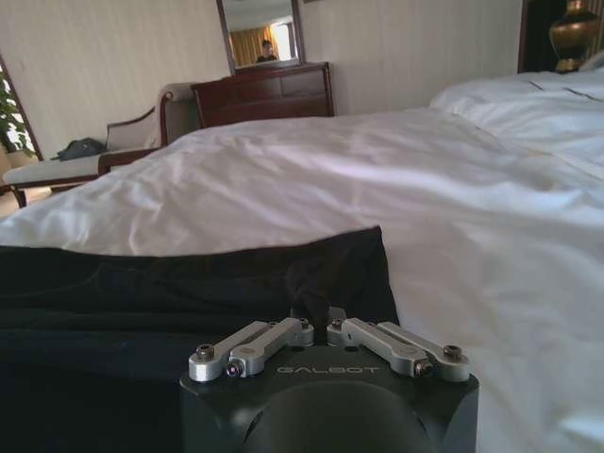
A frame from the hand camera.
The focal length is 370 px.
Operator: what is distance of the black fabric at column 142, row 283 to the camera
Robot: 0.367 m.
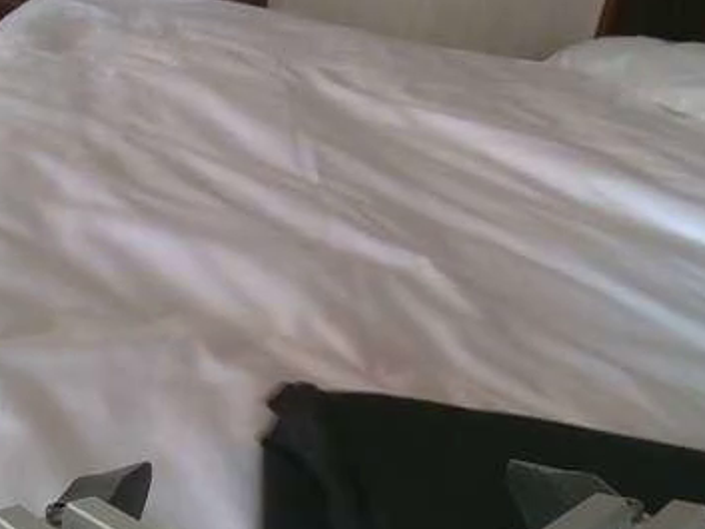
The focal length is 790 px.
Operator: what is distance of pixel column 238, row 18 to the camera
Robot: 1.359 m.
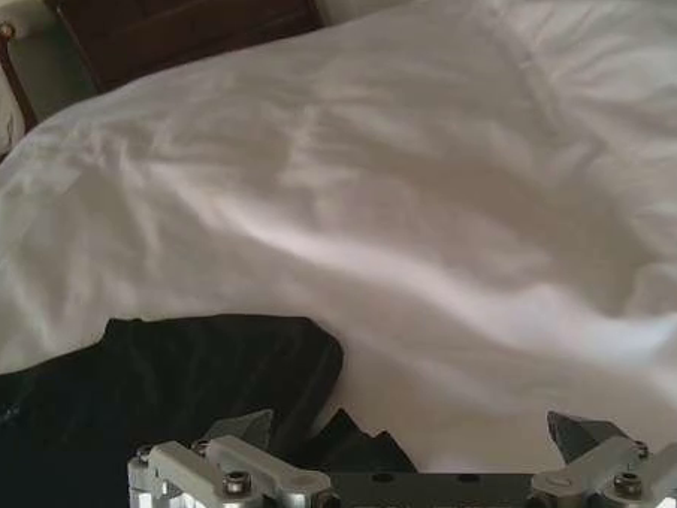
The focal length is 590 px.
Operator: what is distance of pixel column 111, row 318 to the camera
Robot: 0.507 m.
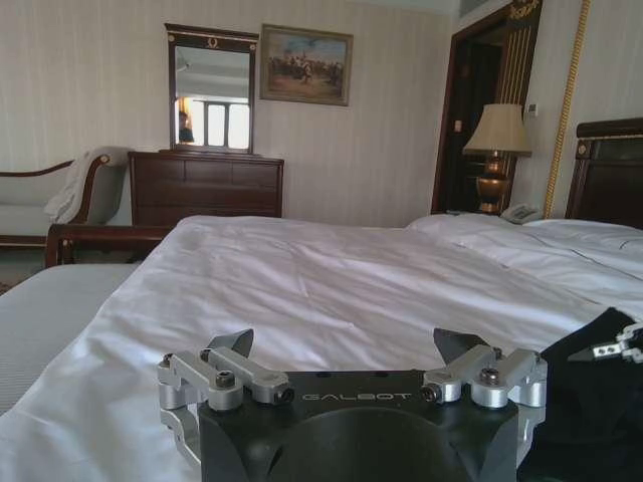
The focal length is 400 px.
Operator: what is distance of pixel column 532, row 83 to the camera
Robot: 2.633 m.
